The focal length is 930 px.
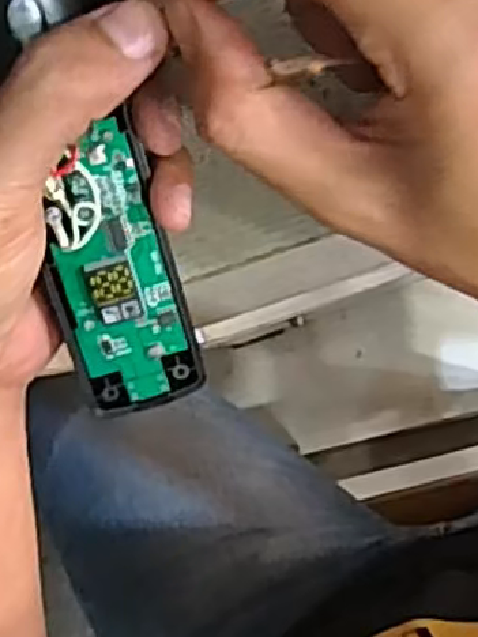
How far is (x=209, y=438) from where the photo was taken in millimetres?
643

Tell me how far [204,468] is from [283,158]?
17.33 inches

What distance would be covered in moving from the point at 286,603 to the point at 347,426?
1.861 ft

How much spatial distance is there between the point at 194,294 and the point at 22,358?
0.29 m

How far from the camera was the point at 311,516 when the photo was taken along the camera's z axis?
0.63 metres

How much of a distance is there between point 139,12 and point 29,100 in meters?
0.04

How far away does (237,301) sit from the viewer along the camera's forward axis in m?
0.56

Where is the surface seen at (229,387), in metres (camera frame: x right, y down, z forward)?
(-0.011, 0.084, 1.174)

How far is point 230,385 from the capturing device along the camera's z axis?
1171mm

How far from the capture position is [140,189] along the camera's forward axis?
0.832 ft

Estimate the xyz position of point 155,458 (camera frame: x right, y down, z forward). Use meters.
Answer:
(-0.054, 0.092, 0.631)

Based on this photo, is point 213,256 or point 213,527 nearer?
point 213,256

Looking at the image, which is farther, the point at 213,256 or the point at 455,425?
the point at 455,425

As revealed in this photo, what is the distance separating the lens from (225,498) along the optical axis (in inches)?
24.48

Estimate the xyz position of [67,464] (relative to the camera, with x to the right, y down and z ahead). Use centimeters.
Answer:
(-11.6, 9.8, 65.0)

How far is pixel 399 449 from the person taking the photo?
1015 millimetres

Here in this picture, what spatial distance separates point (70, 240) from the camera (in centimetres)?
25.4

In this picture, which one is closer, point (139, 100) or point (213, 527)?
point (139, 100)

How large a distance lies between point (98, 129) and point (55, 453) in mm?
445

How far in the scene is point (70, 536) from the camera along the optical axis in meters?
0.65

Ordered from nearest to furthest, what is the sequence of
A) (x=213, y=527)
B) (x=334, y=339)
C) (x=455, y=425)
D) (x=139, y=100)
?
(x=139, y=100), (x=213, y=527), (x=455, y=425), (x=334, y=339)

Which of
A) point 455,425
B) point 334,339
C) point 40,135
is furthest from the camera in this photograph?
point 334,339

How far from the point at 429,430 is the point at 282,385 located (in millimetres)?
232
